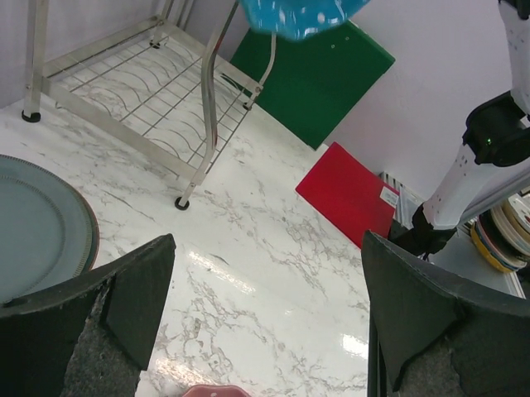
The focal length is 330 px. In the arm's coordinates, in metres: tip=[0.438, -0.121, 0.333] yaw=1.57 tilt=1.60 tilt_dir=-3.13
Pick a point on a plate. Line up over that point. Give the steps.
Plate: at (48, 246)
Going straight down, the gripper lands at: (136, 383)
Error right in the picture ≈ -0.138 m
Error up in the picture ≈ 0.125 m
Picture right, in the arm's axes = (cos(yaw), sin(yaw)) = (cos(1.57), sin(1.57)) = (0.001, 1.000)
Picture up, in the arm's axes = (-sin(yaw), cos(yaw)) = (-1.000, 0.001)
Move = error right * picture right + error up * picture up = -0.138 * (0.001, 1.000) + 0.125 * (-1.000, 0.001) = (-0.125, -0.138) m
Goal = tip + move = (0.438, -0.121) + (-0.125, -0.138) = (0.313, -0.259) m
Distance to move = sqrt((-0.125)^2 + (-0.138)^2) = 0.186 m
Lined up to begin with (within 0.02 m)? 0.186 >= 0.02, so no
